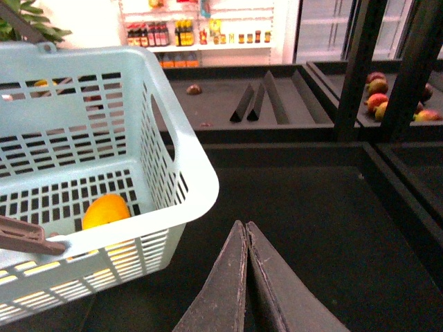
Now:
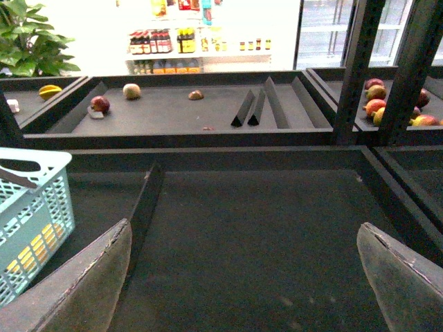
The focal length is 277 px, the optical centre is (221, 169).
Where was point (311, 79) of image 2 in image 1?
[311, 73]
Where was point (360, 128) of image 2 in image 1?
[362, 124]
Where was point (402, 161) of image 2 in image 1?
[405, 158]
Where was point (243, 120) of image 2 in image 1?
[243, 115]
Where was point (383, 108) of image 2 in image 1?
[385, 103]
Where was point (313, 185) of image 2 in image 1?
[315, 183]
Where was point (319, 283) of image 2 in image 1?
[321, 285]
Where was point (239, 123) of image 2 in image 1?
[238, 119]
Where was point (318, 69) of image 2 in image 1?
[318, 63]
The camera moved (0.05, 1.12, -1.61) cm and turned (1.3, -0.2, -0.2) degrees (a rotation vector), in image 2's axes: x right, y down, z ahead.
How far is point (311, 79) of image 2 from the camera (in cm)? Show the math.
Match in image 1: (311, 73)
Lens distortion: small
With the camera's turn undone = (311, 73) rotated by (-1.3, 0.2, 0.2) degrees = (312, 80)
Disparity in x = 312 − 311 = 1 px, too small to triangulate
Depth by eye ≈ 132.6 cm
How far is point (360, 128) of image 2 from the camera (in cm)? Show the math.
Match in image 1: (362, 124)
Lens distortion: small
With the camera's turn undone = (362, 124) rotated by (-1.3, 0.2, 0.2) degrees = (363, 131)
Disparity in x = 363 − 360 = 3 px, too small to triangulate
Depth by eye ≈ 87.1 cm
